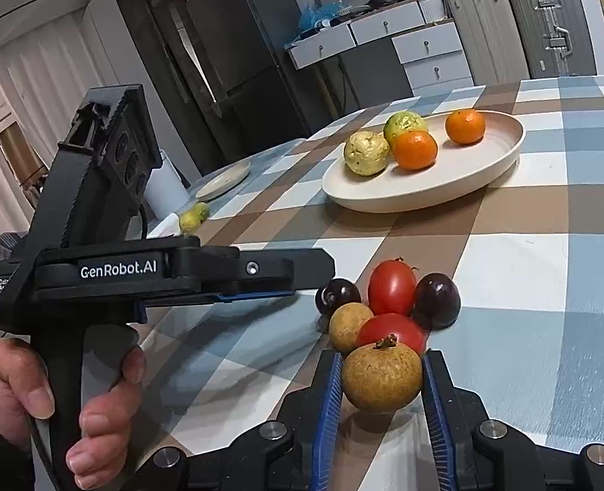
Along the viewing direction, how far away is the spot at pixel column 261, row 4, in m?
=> 2.43 m
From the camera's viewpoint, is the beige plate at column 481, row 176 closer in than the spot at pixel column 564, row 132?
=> Yes
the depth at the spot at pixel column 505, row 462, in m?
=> 0.05 m
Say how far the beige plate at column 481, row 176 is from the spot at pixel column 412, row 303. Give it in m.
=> 0.14 m
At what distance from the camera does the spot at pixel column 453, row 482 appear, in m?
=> 0.06 m
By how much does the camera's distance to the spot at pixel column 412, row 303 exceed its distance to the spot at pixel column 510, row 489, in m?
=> 0.16 m
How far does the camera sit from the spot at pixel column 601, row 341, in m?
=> 0.13 m
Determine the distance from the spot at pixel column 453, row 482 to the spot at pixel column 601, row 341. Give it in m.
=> 0.14 m
